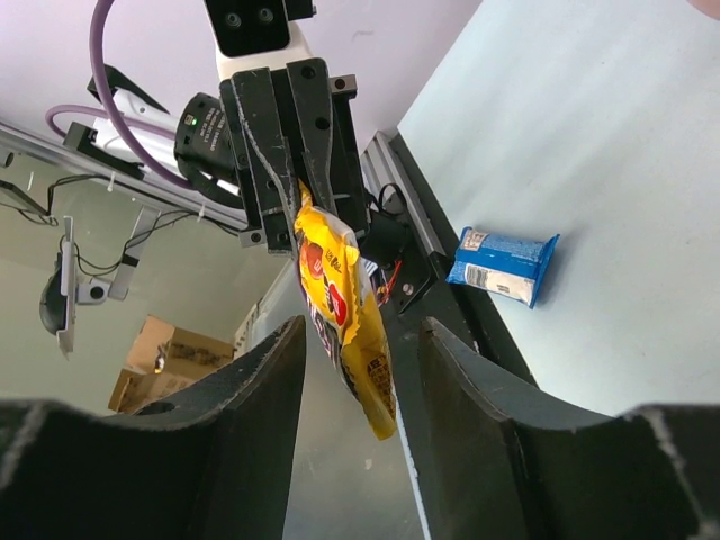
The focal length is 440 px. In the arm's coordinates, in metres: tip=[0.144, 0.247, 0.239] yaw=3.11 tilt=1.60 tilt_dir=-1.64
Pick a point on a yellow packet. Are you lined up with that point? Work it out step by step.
Yellow packet: pixel (345, 317)
Going straight down, the gripper lands at: (361, 322)
Offset right in the image: about 0.011 m (measured parallel to the ground, though from here the point appears left of the landing spot)
Offset up in the image: about -0.011 m
Image right, in the arm's axes = (cos(yaw), sin(yaw)) = (cos(3.11), sin(3.11)) = (-1.000, 0.032)
Image up, in the arm's axes = (-sin(yaw), cos(yaw)) = (-0.032, -1.000)
Move = offset right * image right + offset up * image up = 0.011 * (-1.000, 0.032) + (-0.011) * (-0.032, -1.000) = (-0.011, 0.011) m
Target = tip + move = (0.144, 0.247) + (-0.011, 0.011) = (0.133, 0.258) m
Length of the move = sqrt((-0.011)^2 + 0.011^2) = 0.016 m
Lined up (within 0.02 m)? 0.016 < 0.02, so yes
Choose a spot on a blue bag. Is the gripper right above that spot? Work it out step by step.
Blue bag: pixel (496, 263)
Going straight down, the gripper lands at: (361, 322)
Offset right in the image: about -0.069 m (measured parallel to the ground, though from here the point appears right of the landing spot)
Offset up in the image: about 0.187 m
Image right, in the arm's axes = (cos(yaw), sin(yaw)) = (cos(3.11), sin(3.11)) = (-1.000, 0.032)
Image up, in the arm's axes = (-sin(yaw), cos(yaw)) = (-0.032, -1.000)
Move = offset right * image right + offset up * image up = -0.069 * (-1.000, 0.032) + 0.187 * (-0.032, -1.000) = (0.063, -0.189) m
Target = tip + move = (0.144, 0.247) + (0.063, -0.189) = (0.207, 0.058) m
Length of the move = sqrt(0.063^2 + (-0.189)^2) = 0.199 m
Lined up (within 0.02 m)? 0.199 >= 0.02, so no
